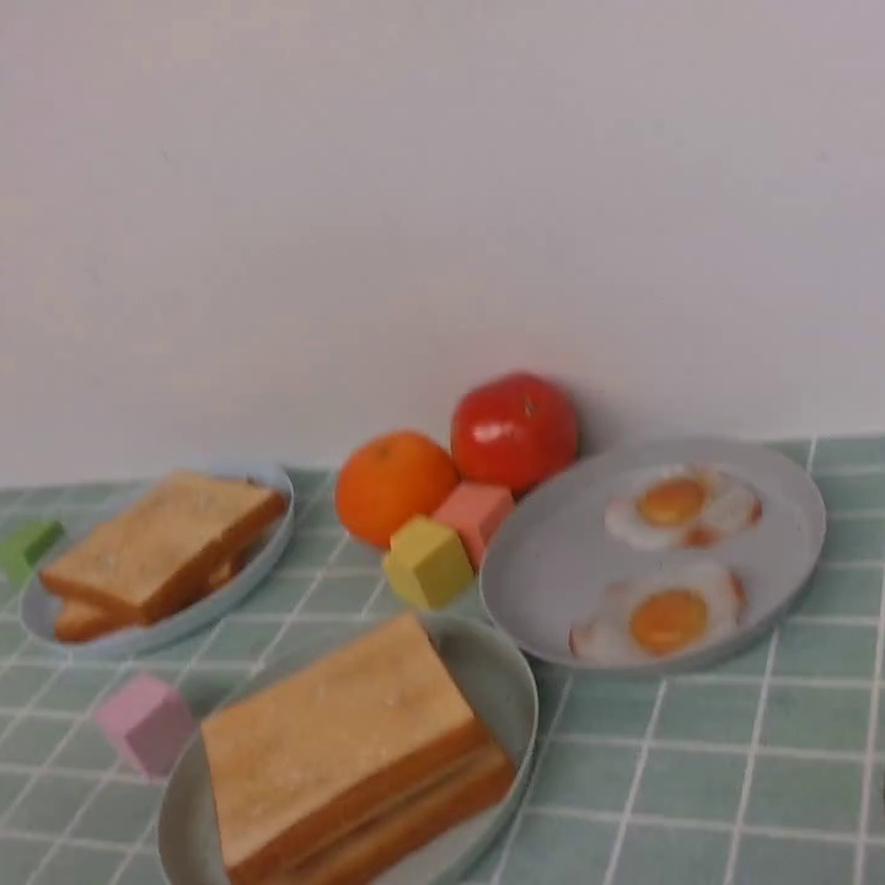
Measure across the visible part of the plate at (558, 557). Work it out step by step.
Physical span ≈ 18.0 cm
Edge pixels: (487, 556), (818, 556)
Span in the image = 818 − 487 = 331 px
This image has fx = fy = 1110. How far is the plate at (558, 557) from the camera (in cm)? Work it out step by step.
Distance = focal length × physical span ÷ span in the image = 1110 × 18.0 ÷ 331 = 60.4 cm
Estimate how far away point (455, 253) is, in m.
0.656
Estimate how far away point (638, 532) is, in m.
0.622
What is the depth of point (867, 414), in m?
0.641
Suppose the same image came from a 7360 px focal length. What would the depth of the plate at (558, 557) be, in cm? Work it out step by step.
Distance = focal length × physical span ÷ span in the image = 7360 × 18.0 ÷ 331 = 400.2 cm
